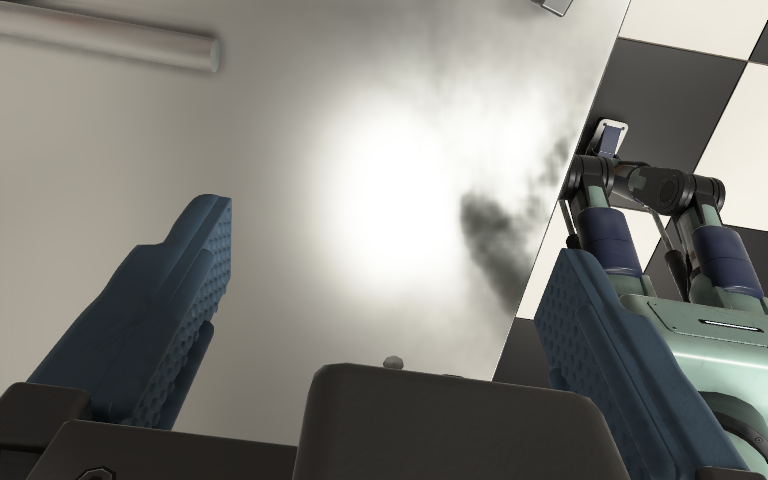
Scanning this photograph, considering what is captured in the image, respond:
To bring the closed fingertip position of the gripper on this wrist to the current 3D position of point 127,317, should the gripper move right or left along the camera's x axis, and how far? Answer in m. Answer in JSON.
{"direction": "left", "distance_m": 0.051}

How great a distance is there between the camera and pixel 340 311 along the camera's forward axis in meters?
0.428

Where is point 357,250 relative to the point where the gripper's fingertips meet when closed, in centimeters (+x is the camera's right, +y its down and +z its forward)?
(-2.2, 0.1, 24.1)

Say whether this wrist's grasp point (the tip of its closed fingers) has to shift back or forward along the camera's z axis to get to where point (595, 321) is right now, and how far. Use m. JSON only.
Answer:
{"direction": "back", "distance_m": 0.033}

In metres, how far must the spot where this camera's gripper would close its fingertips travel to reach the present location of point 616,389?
0.071

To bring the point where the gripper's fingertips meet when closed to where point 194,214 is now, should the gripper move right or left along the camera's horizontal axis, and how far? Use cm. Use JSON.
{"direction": "left", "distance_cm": 5.1}

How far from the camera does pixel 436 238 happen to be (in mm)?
392

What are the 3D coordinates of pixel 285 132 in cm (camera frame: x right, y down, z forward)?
(-6.6, -7.2, 35.5)

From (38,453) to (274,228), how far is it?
32.1 centimetres

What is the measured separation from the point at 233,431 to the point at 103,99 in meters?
0.318

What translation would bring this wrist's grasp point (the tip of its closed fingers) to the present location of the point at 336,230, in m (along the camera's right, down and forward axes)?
(-0.038, -0.014, 0.233)

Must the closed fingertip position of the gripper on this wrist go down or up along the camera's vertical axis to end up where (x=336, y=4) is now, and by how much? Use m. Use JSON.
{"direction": "up", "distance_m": 0.147}

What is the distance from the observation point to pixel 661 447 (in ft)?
0.312

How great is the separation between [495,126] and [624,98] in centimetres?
105.6

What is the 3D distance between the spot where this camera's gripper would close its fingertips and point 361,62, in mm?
210

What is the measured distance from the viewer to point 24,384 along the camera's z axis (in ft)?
0.268

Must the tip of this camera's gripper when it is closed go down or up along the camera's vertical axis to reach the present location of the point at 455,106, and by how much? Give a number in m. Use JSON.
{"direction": "up", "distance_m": 0.093}

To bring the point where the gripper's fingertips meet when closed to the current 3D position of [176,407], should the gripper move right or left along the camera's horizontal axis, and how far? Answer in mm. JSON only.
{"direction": "left", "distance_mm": 47}

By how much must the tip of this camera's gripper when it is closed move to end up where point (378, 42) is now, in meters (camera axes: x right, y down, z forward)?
(-0.006, -0.128, 0.167)

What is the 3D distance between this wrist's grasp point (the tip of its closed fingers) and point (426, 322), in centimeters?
28.2
